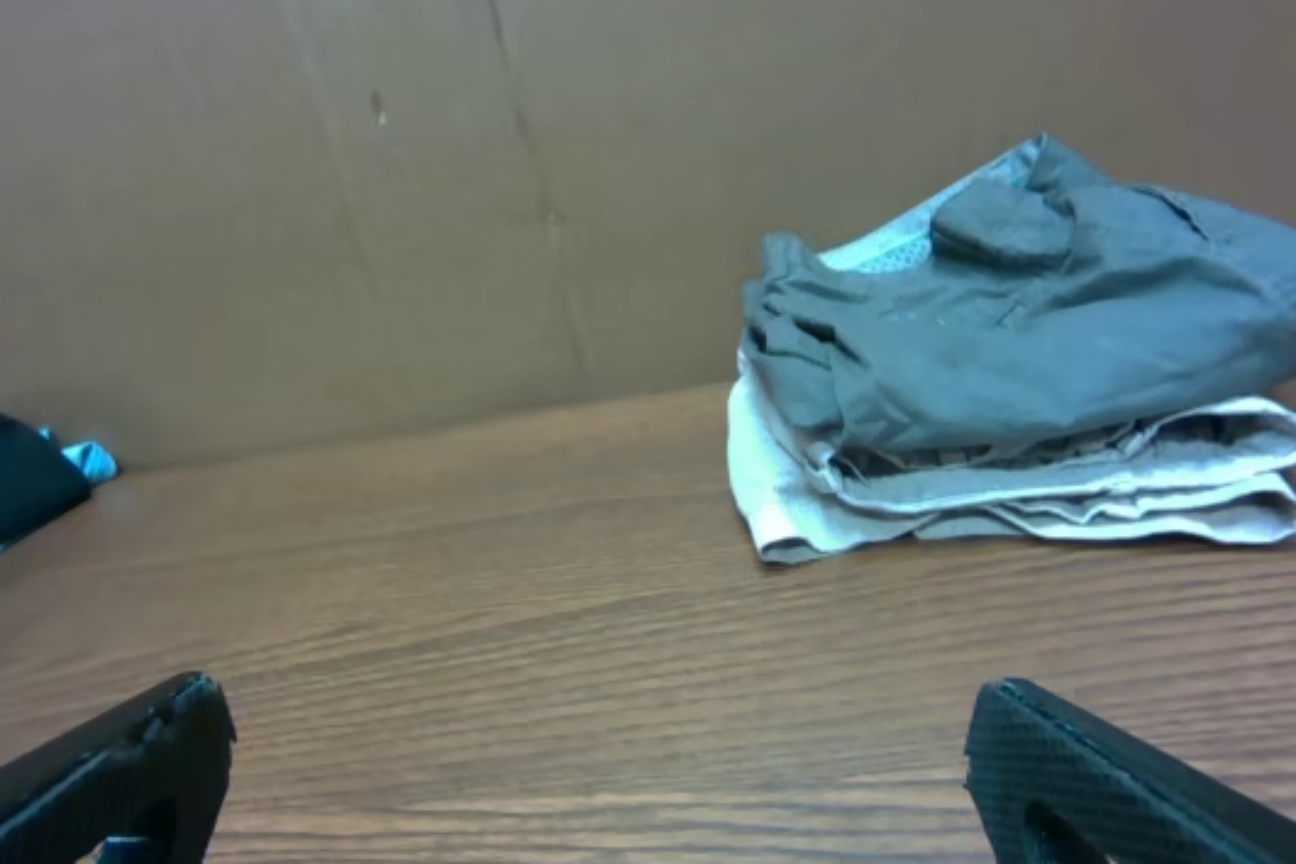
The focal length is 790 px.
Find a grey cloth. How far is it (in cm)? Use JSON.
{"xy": [1106, 306], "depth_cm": 40.4}
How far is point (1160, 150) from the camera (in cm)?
55.7
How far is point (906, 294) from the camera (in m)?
0.525
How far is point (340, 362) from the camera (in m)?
0.665
